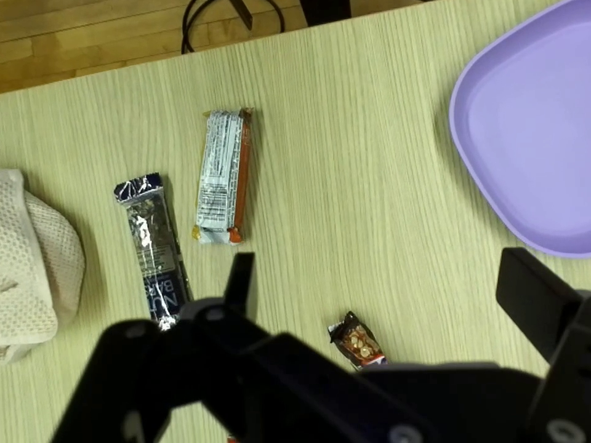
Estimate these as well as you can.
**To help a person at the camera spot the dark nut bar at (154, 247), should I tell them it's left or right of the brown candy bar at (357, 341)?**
left

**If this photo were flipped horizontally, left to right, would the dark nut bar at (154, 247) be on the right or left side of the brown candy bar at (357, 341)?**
right

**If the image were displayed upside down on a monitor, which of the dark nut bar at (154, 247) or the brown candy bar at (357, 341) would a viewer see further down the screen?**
the dark nut bar

